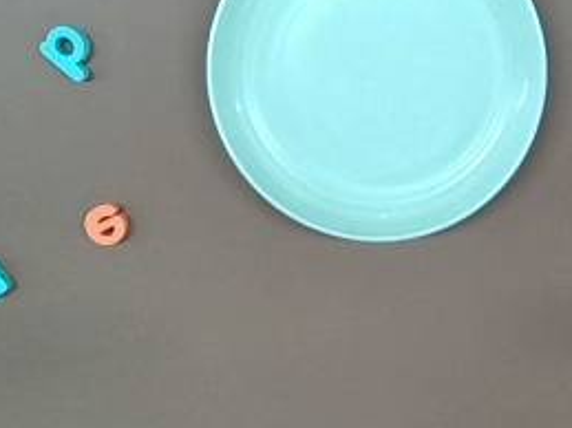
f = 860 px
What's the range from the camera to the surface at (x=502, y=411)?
The depth is 22.0 in.
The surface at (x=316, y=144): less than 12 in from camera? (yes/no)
no
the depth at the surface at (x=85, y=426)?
Maybe 24.0 in.
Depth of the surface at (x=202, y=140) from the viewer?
The camera is 21.5 in from the surface at (x=202, y=140).
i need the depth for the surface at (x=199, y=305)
Looks like 22.6 in.
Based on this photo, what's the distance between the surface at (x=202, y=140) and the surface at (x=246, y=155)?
They're about 1.5 in apart.
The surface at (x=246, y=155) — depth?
Looks like 20.6 in.
